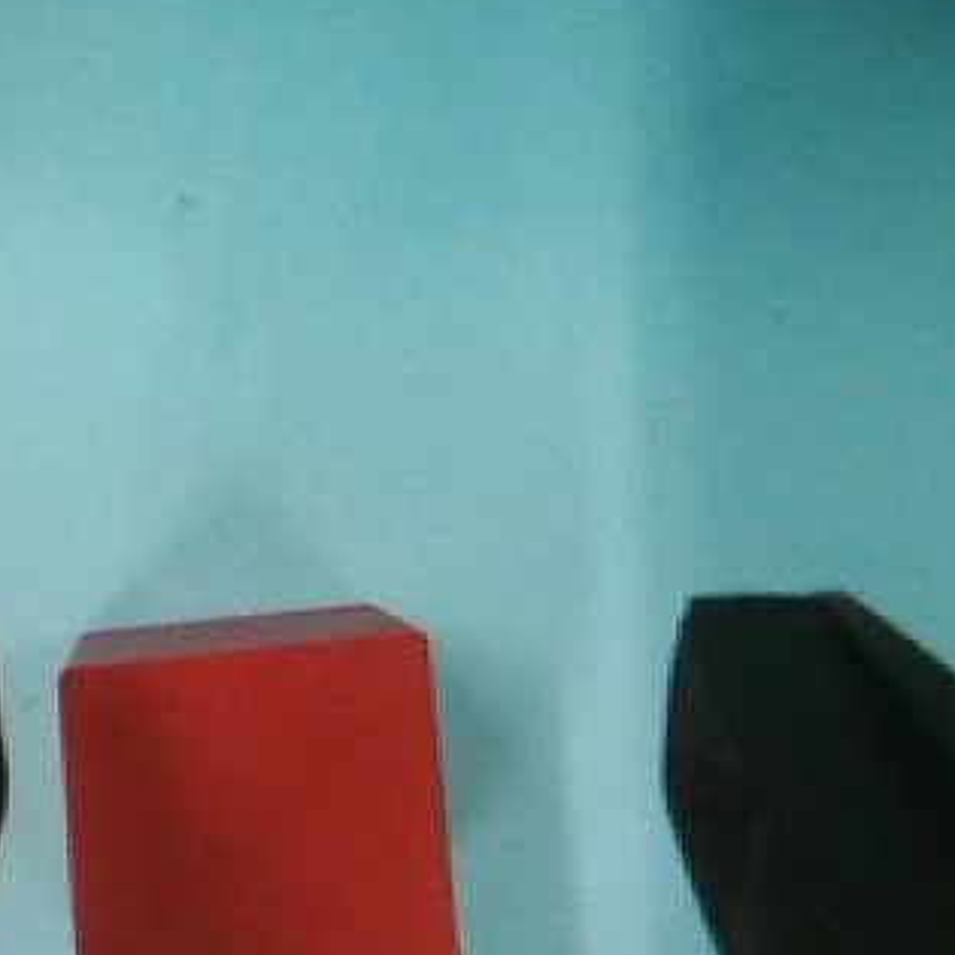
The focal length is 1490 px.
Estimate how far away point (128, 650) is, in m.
0.15
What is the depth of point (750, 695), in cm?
9.8
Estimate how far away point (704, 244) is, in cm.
19.3
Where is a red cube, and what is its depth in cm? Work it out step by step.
Location: (262, 886)
Endpoints: (70, 845), (445, 810)
Size in pixels = sqrt((445 - 70)^2 + (845 - 810)^2) = 377 px
Actual size ≈ 3.5 cm
Depth = focal length * actual size / size in pixels = 1490 * 3.5 / 377 = 13.8 cm
